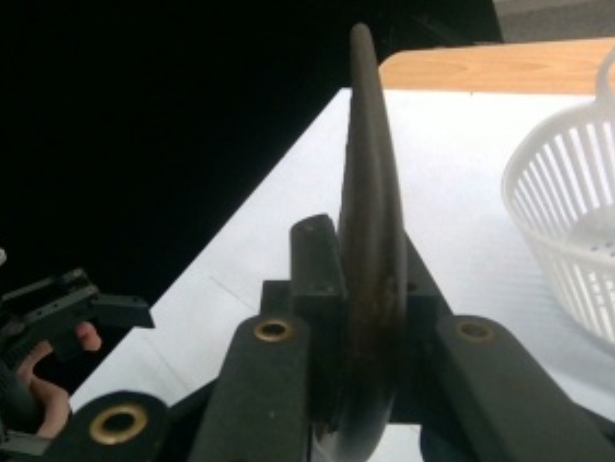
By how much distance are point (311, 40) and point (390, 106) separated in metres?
0.985

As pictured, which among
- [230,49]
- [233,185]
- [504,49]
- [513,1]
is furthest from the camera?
[513,1]

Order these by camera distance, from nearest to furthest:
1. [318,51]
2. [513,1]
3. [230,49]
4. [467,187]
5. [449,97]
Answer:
[467,187], [449,97], [230,49], [318,51], [513,1]

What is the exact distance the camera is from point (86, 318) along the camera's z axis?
1.029ft

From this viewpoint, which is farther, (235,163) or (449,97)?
(235,163)

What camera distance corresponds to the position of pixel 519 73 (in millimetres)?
488

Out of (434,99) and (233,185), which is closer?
(434,99)

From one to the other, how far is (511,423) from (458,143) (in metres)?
0.416

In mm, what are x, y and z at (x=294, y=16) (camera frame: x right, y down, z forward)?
(-38, -617, 1364)

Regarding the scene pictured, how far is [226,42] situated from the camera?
1247 mm

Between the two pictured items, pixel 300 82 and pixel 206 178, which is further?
pixel 300 82

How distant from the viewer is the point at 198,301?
0.507 metres

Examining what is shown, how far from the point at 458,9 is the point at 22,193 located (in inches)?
48.76

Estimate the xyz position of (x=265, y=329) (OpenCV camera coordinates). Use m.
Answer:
(-0.007, 0.016, 0.076)

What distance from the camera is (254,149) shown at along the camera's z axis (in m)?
1.374

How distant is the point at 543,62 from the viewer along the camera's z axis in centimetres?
48.0

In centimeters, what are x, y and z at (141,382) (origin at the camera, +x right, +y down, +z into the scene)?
(-16.6, 15.1, 47.1)

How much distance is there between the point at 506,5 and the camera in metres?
1.707

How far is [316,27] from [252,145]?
0.411 m

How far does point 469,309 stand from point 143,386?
32.0cm

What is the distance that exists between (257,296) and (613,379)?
0.294 m

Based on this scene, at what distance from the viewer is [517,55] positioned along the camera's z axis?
1.662 ft

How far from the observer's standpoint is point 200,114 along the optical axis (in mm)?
1240
